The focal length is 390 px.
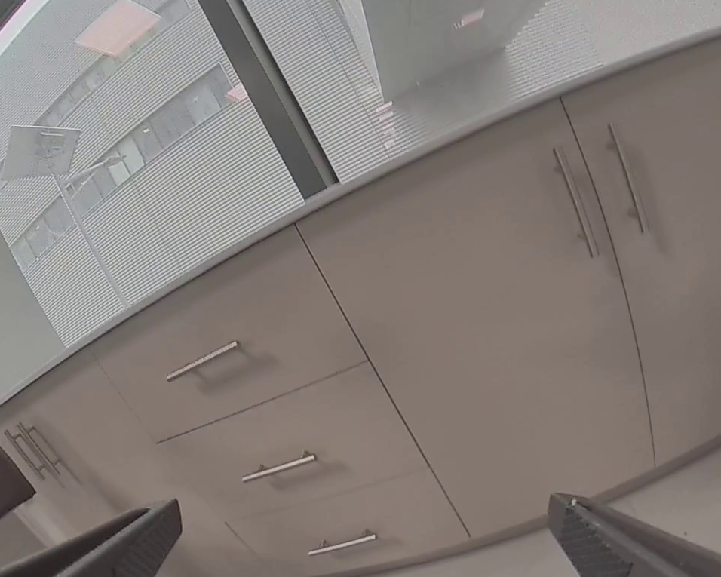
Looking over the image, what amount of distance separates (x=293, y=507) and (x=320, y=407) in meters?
0.25

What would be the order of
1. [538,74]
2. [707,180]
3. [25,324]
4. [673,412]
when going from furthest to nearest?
1. [25,324]
2. [538,74]
3. [673,412]
4. [707,180]

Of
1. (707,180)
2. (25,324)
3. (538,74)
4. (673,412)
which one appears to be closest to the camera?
(707,180)

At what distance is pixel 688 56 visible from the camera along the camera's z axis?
15.11 inches

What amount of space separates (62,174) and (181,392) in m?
0.90

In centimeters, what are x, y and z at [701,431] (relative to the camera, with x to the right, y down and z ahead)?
(62.7, 25.5, 54.6)

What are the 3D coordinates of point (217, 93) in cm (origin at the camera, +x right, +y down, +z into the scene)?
(-35.4, -48.8, 88.9)

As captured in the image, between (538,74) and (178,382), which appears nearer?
(178,382)

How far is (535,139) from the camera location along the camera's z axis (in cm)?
44.5

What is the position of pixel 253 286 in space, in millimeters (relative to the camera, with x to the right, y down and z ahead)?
(-148, -4, 535)

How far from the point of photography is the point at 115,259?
1.06 metres

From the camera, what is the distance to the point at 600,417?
0.55 m

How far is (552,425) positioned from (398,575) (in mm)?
532

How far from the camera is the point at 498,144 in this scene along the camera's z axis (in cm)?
45.2

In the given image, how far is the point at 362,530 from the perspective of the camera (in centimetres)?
67.1

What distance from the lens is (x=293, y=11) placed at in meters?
0.84

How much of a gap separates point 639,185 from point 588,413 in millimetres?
354

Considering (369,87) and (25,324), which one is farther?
(25,324)

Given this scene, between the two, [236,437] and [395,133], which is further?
[395,133]

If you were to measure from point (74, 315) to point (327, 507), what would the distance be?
42.37 inches

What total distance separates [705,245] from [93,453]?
116.7 cm

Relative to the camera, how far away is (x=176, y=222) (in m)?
1.01

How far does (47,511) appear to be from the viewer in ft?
2.62
